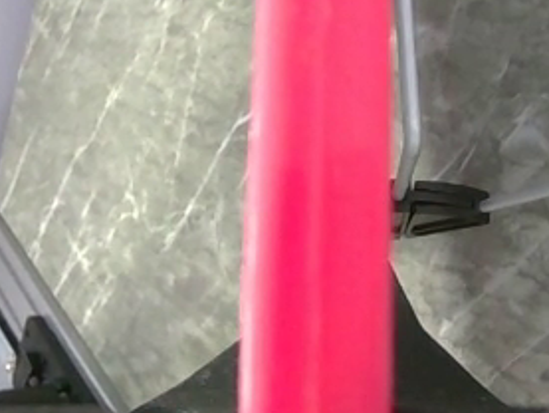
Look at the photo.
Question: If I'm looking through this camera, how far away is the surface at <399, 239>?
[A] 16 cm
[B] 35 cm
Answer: B

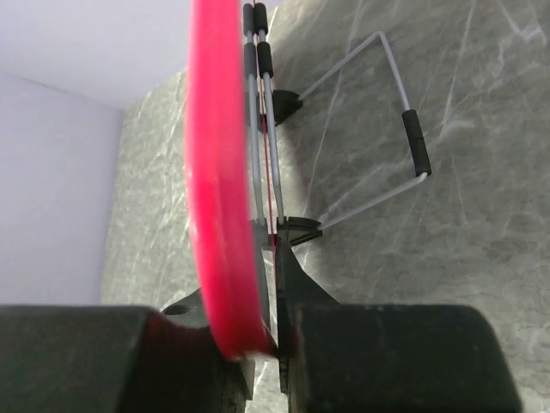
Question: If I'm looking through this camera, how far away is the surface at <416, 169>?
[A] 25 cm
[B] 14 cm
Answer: A

